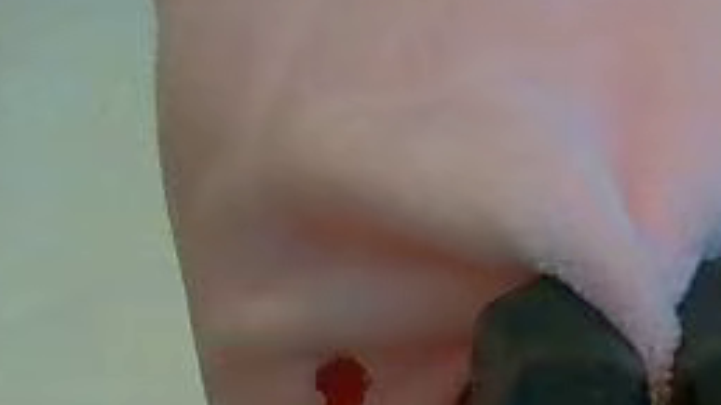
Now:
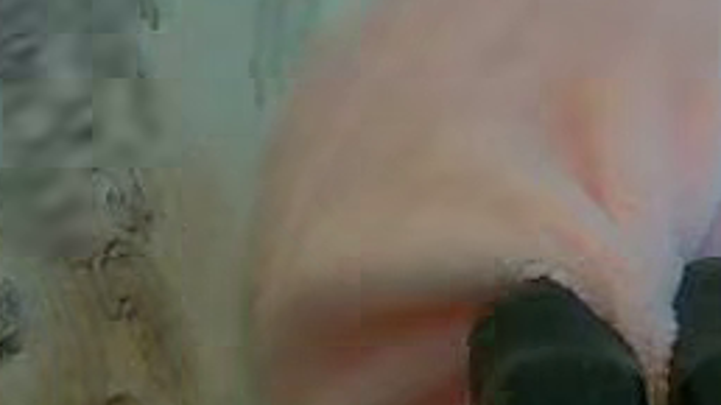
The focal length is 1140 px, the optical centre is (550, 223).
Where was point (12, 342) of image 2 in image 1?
out of view
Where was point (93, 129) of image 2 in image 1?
out of view
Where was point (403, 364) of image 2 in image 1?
moved
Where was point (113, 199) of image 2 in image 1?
out of view
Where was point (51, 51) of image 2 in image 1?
out of view
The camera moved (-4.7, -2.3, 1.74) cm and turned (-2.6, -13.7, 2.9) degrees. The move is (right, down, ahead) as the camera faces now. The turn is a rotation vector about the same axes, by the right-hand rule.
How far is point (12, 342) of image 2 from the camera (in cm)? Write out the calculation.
Same point in image 1: out of view, so can't triangulate
Depth by eye ~ 19.7 cm
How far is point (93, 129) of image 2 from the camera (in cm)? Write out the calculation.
Same point in image 1: out of view, so can't triangulate
Depth by eye ~ 26.5 cm
